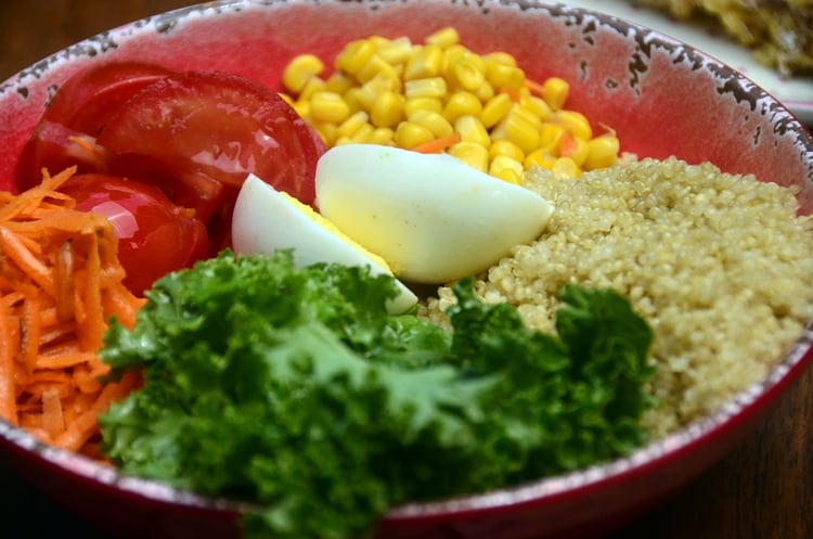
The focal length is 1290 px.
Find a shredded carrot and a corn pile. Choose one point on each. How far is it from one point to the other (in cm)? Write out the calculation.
Shredded carrot: pixel (438, 144), depth ≈ 31.7 cm
Corn pile: pixel (446, 105), depth ≈ 33.1 cm
Difference across the image ≈ 1.2 cm
Depth difference = 33.1 − 31.7 = 1.4 cm
Total distance = √(difference across the image² + depth difference²) = √(1.2² + 1.4²) = 1.8 cm
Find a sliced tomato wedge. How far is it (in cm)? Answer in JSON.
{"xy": [215, 135], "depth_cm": 29.0}
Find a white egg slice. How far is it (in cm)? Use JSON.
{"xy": [425, 209], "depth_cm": 27.6}
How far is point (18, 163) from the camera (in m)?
0.310
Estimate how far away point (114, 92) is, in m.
0.305
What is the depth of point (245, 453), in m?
0.212
